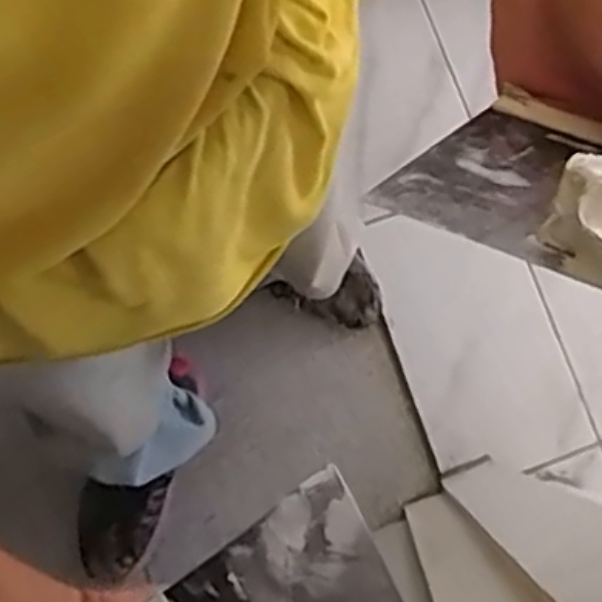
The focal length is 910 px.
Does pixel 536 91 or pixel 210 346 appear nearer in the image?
pixel 536 91

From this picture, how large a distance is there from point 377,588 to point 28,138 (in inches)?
9.40

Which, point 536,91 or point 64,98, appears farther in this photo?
point 536,91

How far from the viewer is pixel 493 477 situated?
125.6cm

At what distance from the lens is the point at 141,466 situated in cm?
110.8

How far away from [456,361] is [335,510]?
936 mm

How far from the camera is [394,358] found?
4.305ft

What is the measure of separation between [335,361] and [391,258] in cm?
17.0

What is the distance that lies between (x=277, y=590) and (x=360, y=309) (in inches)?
35.32

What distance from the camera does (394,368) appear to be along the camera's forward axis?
1.311 meters

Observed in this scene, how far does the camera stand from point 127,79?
32.2 cm

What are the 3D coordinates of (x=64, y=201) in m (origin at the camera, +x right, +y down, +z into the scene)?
(-0.089, -0.039, 0.361)

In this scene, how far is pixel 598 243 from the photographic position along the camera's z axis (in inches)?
10.91

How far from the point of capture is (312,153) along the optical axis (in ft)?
1.643

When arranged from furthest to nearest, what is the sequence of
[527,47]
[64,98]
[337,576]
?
[337,576] → [527,47] → [64,98]

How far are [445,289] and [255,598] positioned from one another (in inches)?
38.07

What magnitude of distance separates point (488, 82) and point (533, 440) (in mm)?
536

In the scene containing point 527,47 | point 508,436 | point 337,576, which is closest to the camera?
point 527,47

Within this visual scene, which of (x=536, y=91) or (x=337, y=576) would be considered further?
(x=337, y=576)

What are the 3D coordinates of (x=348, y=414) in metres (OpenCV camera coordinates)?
(0.071, 0.159, 1.326)

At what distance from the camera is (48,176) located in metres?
0.346

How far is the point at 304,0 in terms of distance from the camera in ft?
1.387

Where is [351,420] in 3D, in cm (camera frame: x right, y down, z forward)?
(7.5, 16.7, 132.3)
